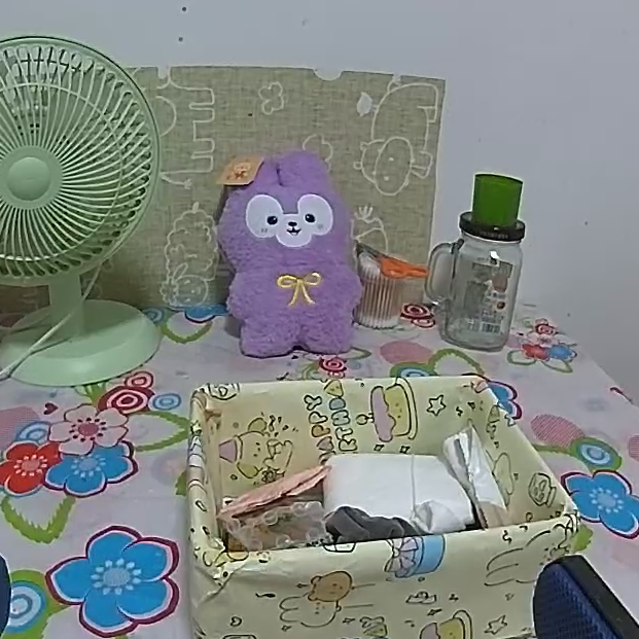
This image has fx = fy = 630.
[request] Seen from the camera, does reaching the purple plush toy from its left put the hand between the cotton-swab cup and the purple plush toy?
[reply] no
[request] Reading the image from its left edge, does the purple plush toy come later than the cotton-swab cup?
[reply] no
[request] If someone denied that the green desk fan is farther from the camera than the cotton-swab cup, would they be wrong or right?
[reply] right
